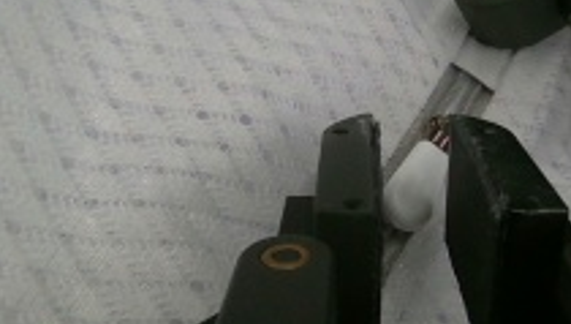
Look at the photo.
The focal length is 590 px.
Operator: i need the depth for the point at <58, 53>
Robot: Approx. 0.107 meters.
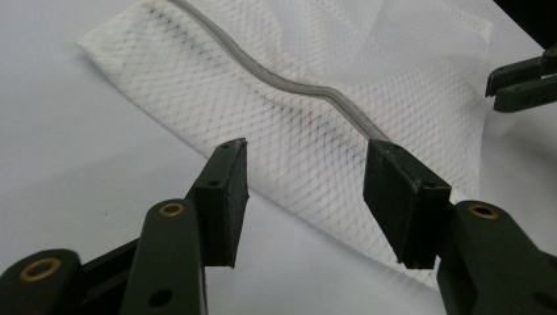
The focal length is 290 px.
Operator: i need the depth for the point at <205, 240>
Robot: Approx. 0.078 meters.
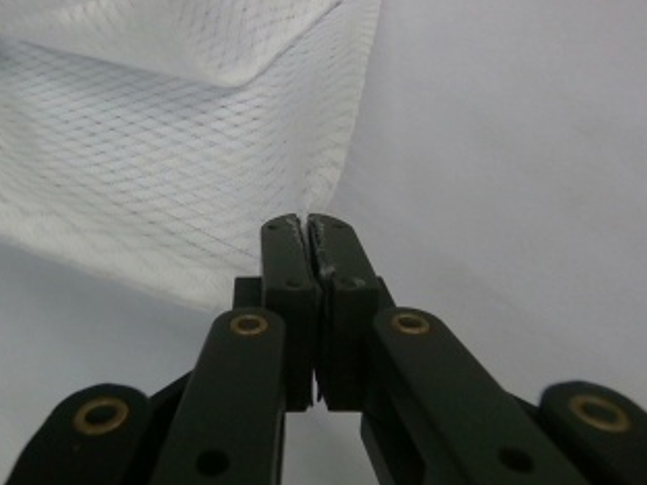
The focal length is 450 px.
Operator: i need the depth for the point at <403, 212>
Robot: Approx. 0.155 meters.
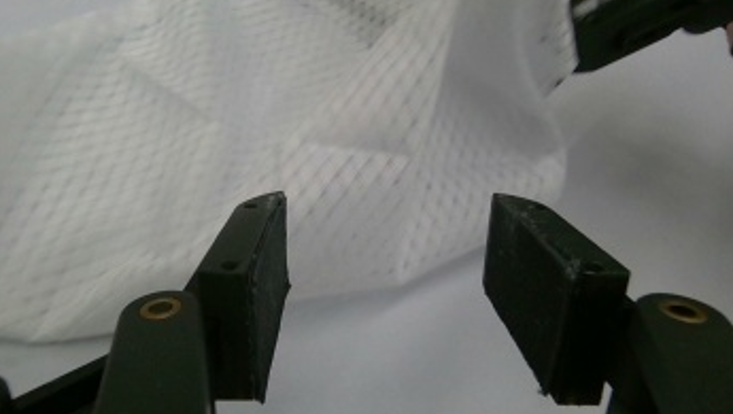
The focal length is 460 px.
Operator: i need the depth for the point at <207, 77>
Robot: Approx. 0.207 meters.
